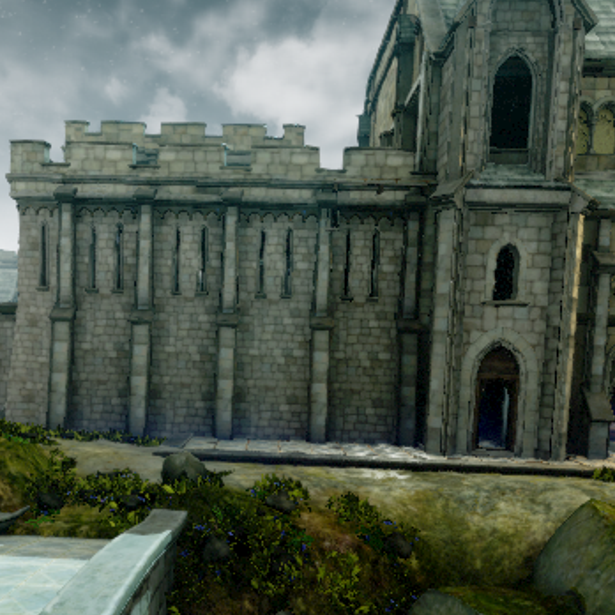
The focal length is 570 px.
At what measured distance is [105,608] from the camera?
530cm

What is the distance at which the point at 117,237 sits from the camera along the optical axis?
70.3ft

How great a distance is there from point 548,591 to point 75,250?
1860 centimetres

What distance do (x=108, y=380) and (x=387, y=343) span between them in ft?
34.9

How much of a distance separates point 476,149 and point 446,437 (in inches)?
373

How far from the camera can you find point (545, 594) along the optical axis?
1101 cm

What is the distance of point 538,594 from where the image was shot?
11.1 metres

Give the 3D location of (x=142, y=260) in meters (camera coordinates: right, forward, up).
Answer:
(-6.25, 21.06, 1.67)

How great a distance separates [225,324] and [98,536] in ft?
38.3

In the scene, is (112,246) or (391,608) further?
(112,246)

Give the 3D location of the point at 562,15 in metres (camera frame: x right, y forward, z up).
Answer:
(7.92, 20.71, 9.05)

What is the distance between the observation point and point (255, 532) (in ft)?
39.1

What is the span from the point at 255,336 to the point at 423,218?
7.48m

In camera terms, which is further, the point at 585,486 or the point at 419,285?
the point at 419,285

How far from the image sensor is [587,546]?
425 inches

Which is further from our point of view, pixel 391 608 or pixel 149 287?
pixel 149 287

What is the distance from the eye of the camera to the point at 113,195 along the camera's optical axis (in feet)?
69.6

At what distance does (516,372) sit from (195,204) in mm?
12866

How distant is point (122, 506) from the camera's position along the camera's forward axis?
10716 millimetres

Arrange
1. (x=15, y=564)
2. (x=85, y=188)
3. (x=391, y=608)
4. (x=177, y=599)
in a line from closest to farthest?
(x=15, y=564)
(x=177, y=599)
(x=391, y=608)
(x=85, y=188)

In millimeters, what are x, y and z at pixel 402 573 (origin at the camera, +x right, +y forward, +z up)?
(2076, 12107, -5916)

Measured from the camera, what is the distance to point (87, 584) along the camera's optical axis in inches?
231

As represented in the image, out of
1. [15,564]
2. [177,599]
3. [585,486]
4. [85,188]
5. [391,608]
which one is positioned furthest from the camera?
[85,188]
